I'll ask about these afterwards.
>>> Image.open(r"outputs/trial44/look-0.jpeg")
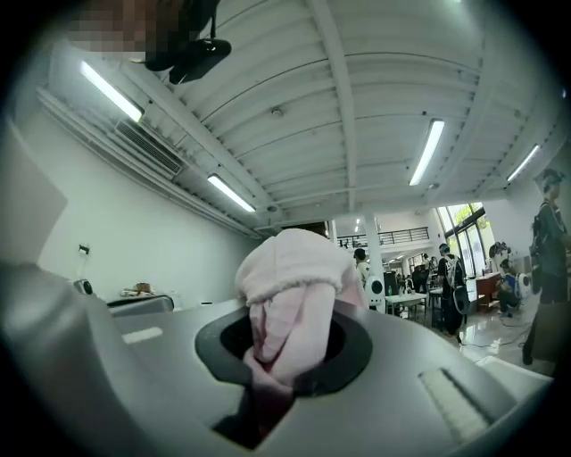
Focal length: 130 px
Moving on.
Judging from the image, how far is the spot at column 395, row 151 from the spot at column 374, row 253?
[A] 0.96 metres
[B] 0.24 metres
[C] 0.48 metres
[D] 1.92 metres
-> [D]
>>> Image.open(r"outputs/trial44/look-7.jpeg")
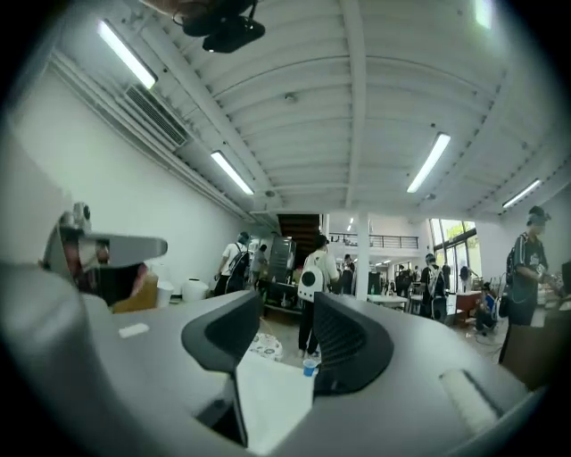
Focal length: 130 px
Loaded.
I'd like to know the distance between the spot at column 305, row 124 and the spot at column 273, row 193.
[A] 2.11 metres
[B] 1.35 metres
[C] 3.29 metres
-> [B]
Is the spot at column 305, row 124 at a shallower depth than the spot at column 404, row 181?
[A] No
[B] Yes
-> [B]
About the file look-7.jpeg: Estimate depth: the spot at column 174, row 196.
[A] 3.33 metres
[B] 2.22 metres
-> [B]
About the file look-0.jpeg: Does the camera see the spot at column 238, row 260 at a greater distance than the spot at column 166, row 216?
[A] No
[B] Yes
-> [B]
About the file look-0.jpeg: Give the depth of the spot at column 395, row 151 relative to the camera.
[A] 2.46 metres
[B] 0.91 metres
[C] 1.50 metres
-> [C]
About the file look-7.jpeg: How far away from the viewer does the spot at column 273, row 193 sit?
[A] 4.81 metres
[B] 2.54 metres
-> [B]
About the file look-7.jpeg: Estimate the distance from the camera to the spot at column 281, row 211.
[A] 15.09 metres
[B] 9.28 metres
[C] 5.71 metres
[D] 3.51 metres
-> [D]
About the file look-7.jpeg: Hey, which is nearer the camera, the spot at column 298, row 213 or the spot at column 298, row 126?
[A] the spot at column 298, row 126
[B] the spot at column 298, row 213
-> [A]
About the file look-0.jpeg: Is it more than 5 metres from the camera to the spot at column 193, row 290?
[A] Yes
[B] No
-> [B]
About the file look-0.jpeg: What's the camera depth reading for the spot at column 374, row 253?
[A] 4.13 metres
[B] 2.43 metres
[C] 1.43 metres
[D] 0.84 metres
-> [B]
